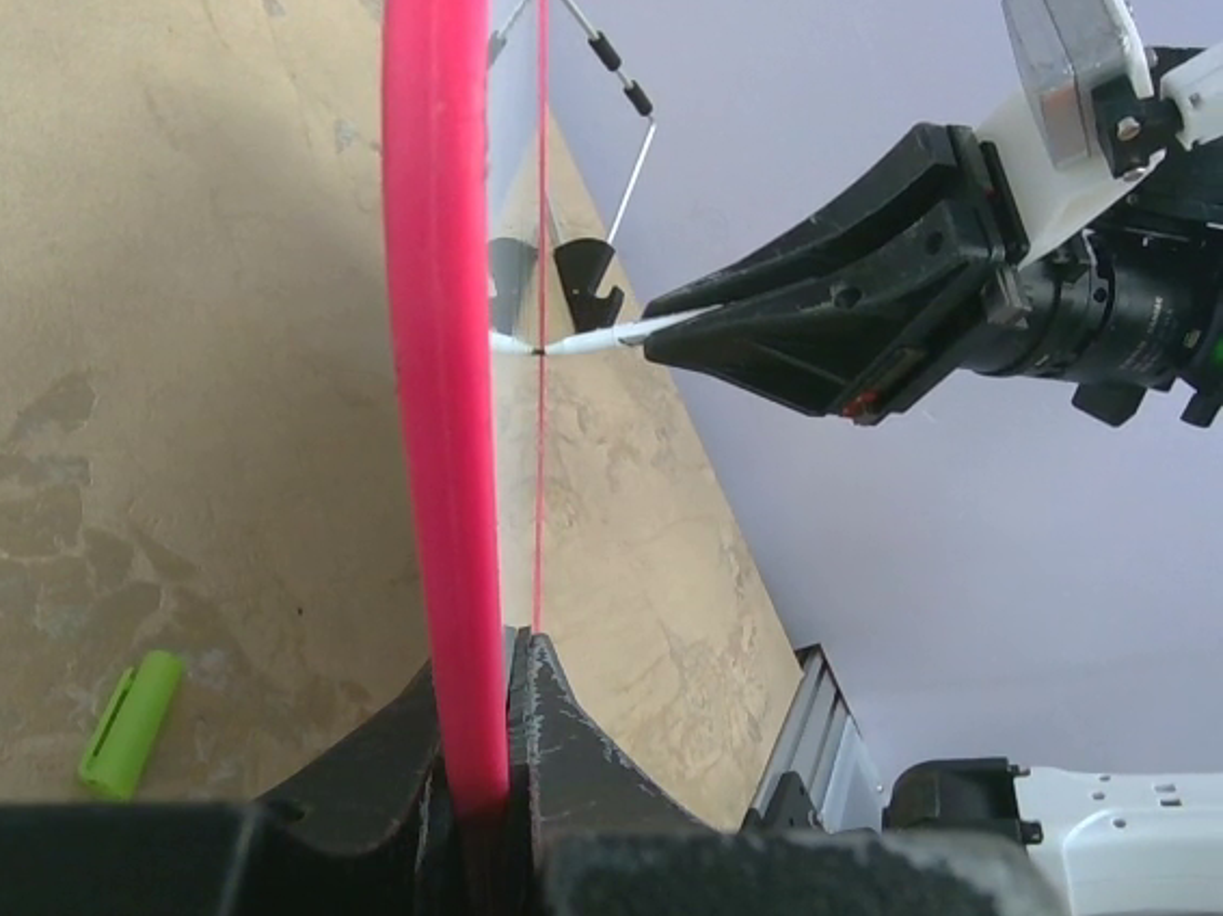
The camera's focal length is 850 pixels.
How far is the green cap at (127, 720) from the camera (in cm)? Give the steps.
Physical span ~ 1.5 cm
Edges: (104, 711), (156, 733)
Span in the image = sqrt((156 - 104)**2 + (733 - 711)**2) = 56 px
Distance = focal length * physical span / span in the image = 850 * 1.5 / 56 = 22.8 cm
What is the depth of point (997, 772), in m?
0.457
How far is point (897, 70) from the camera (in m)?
0.628
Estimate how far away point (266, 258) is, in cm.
34.7
